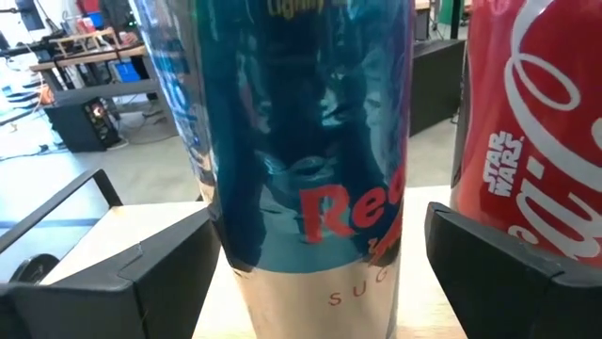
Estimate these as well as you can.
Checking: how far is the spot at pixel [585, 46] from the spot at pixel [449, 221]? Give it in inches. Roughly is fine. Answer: 2 inches
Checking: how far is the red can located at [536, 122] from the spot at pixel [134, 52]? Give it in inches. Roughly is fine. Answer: 126 inches
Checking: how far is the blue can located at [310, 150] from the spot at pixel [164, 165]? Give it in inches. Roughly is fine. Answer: 105 inches
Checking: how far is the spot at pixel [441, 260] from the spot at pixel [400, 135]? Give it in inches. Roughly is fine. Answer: 2 inches
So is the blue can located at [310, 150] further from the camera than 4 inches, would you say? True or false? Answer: false
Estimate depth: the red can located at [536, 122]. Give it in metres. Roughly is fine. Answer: 0.08 metres
